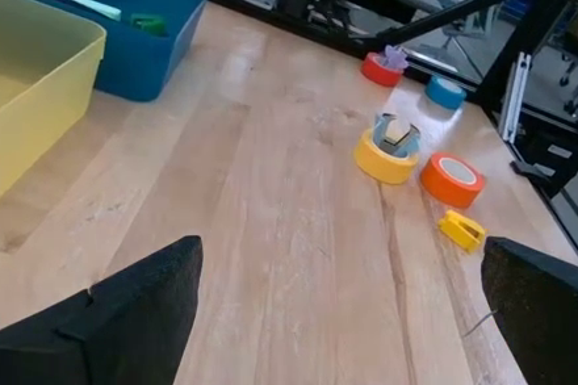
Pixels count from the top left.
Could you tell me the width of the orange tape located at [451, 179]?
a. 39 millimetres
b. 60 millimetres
b.
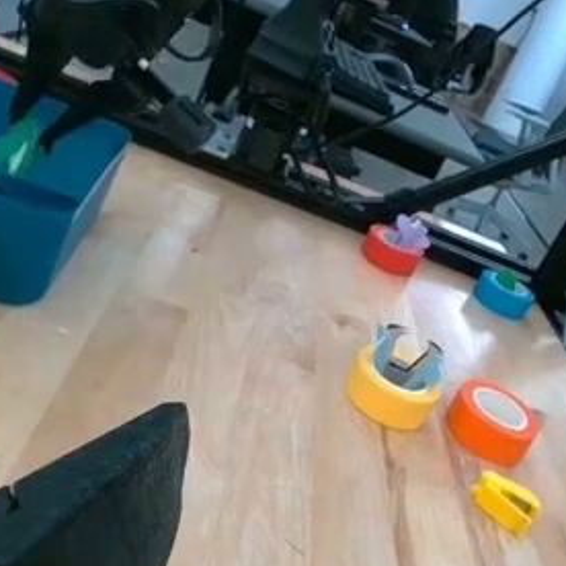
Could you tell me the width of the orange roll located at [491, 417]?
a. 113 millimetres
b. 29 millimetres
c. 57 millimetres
c.
